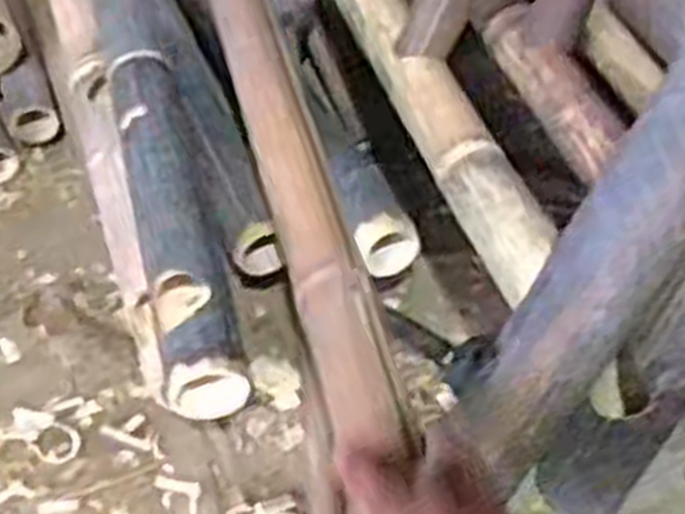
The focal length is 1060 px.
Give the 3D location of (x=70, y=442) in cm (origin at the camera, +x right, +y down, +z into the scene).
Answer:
(-22.9, 15.7, 89.4)

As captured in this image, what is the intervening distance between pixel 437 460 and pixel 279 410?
13.43 inches

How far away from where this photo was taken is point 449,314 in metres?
1.004

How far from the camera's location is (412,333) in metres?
0.990

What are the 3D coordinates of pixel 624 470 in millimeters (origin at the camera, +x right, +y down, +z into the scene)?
(214, 162, 793)

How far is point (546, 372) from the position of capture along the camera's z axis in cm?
69.6

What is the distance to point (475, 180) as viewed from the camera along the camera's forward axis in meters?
0.797

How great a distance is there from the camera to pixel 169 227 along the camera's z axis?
2.756ft

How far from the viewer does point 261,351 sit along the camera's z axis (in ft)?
3.183

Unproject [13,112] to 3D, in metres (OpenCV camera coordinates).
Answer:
(-0.356, -0.156, 1.160)

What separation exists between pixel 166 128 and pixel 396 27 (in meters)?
0.223

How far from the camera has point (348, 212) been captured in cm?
94.0

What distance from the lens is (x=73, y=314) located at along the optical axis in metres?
0.961

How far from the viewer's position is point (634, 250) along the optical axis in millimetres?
647

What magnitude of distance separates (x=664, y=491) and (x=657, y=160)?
37.5cm

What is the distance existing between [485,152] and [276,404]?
29.2cm
